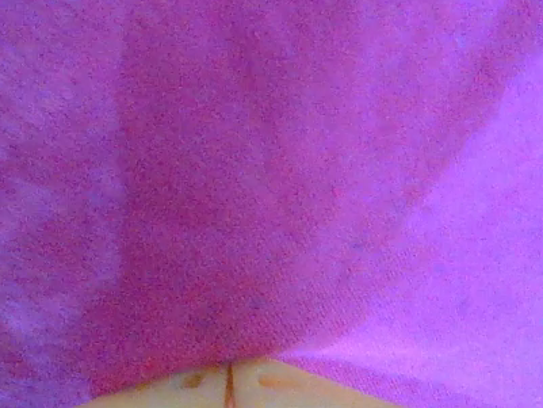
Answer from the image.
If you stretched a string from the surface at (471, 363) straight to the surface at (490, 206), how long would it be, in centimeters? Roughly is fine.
About 4 centimeters apart.

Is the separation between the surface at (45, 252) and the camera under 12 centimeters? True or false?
true

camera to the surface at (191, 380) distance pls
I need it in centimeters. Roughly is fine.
Its depth is about 8 centimeters.

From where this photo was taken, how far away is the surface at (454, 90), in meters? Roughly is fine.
The depth is 0.08 meters.

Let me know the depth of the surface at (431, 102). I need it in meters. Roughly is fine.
Roughly 0.08 meters.

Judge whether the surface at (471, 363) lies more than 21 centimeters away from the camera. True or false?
false

